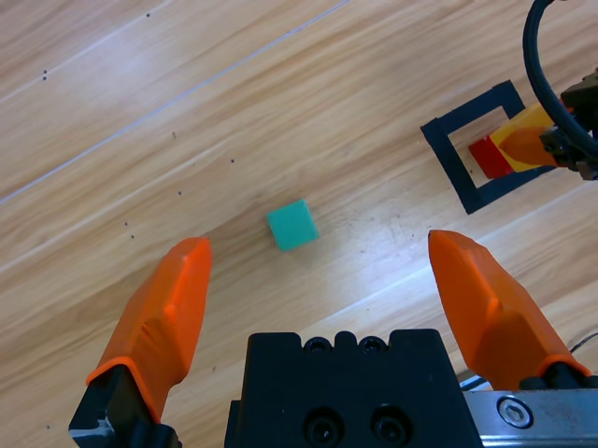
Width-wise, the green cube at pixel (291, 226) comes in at 4.1 centimeters.
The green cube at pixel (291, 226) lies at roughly 34.8 centimeters from the camera.
